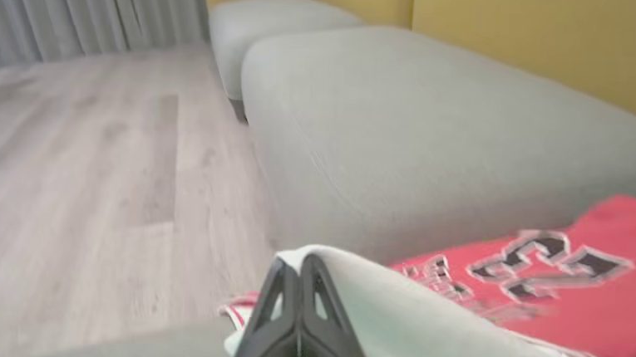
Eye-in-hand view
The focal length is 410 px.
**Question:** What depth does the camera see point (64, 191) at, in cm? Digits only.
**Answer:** 123.2

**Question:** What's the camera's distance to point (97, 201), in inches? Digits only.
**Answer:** 46.0

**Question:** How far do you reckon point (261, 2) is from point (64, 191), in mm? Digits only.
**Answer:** 1346

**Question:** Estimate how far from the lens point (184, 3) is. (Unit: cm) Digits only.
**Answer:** 312.6

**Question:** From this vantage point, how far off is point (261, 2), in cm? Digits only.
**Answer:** 209.7

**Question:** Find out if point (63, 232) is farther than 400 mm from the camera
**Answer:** yes

